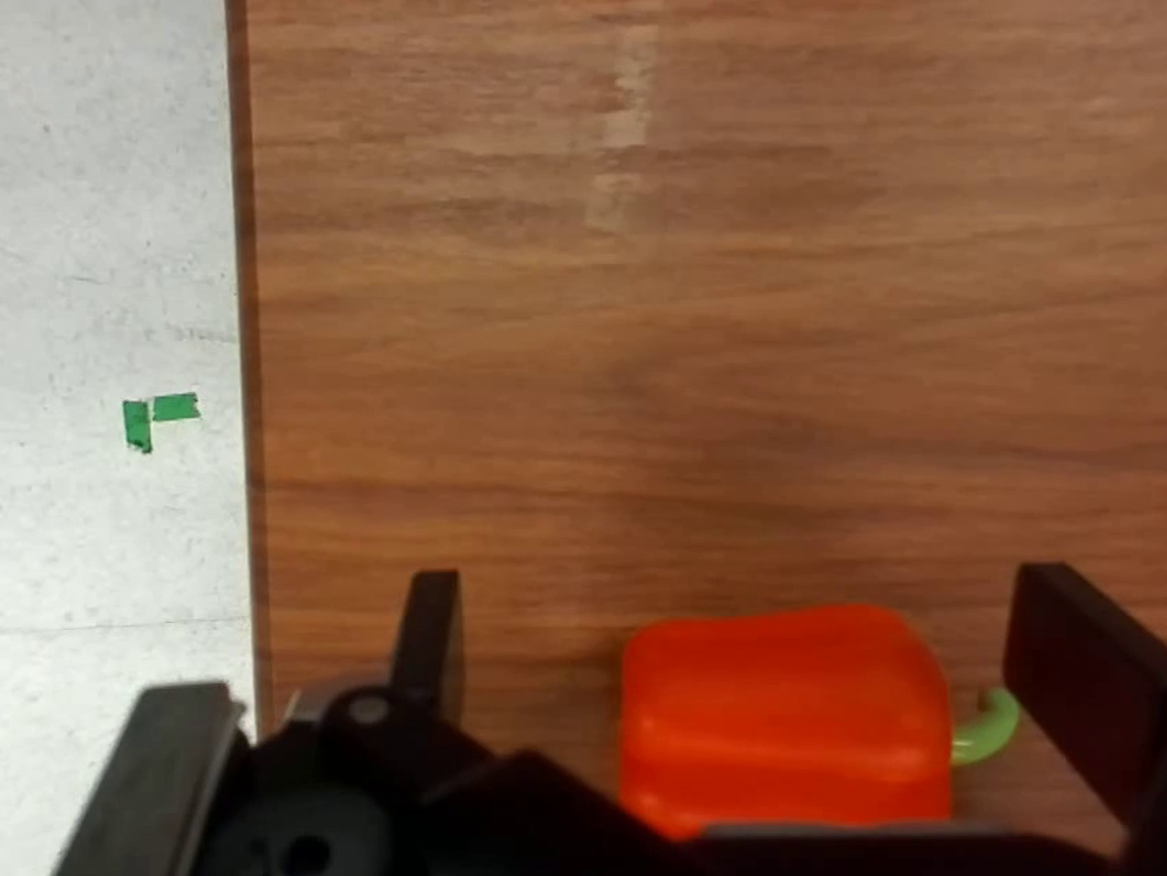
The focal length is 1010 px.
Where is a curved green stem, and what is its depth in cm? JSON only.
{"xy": [988, 729], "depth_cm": 20.4}
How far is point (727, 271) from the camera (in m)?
0.202
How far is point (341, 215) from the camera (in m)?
0.201
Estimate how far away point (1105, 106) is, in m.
0.199
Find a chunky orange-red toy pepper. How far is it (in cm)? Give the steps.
Location: (785, 715)
Endpoints: (619, 729), (952, 708)
Apparent size = sqrt((952 - 619)**2 + (729 - 708)**2) = 334 px
Physical size ~ 5.7 cm
Distance = focal length * physical size / apparent size = 1010 * 5.7 / 334 = 17.2 cm
